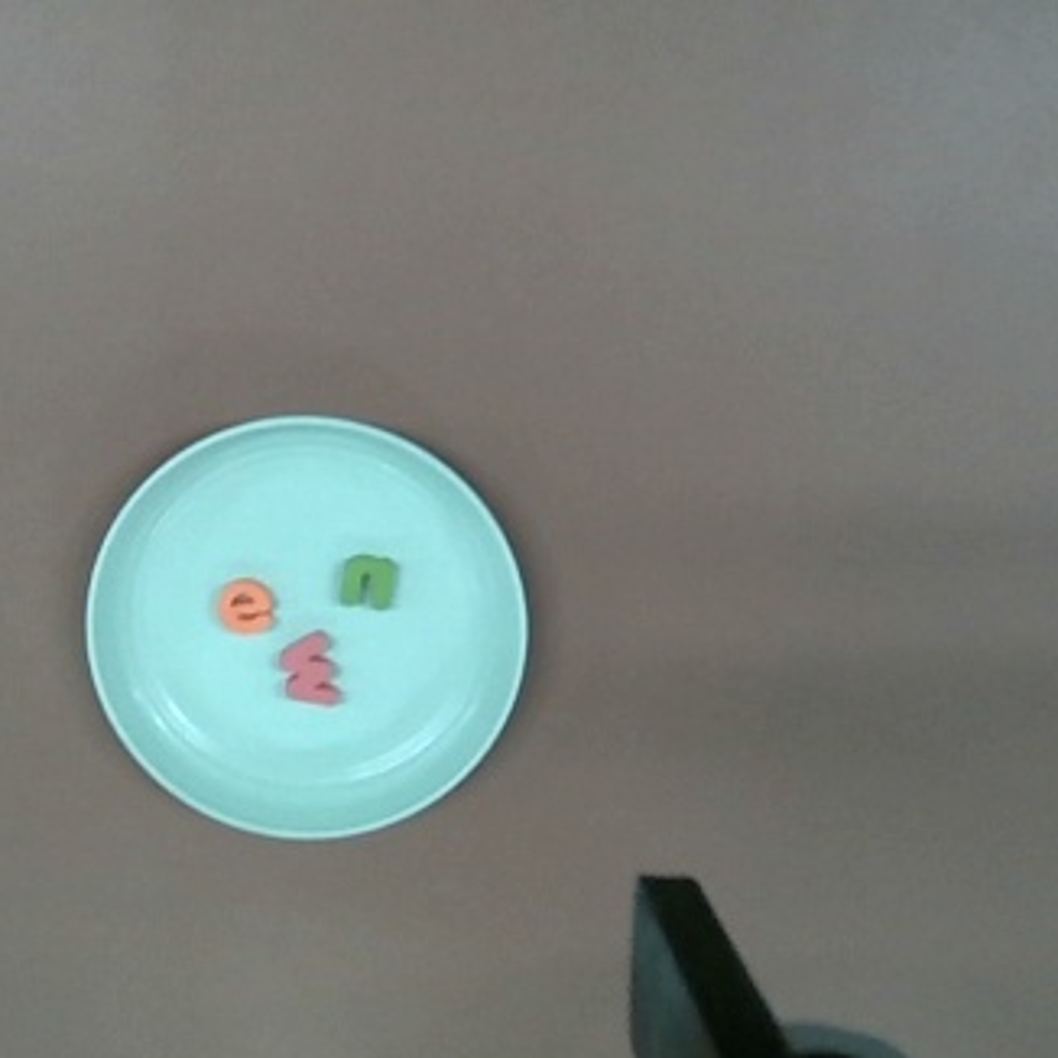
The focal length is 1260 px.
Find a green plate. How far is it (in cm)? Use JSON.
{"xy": [167, 735], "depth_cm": 58.7}
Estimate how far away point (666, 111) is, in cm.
54.5
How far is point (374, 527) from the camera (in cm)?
57.2
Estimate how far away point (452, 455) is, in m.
0.57
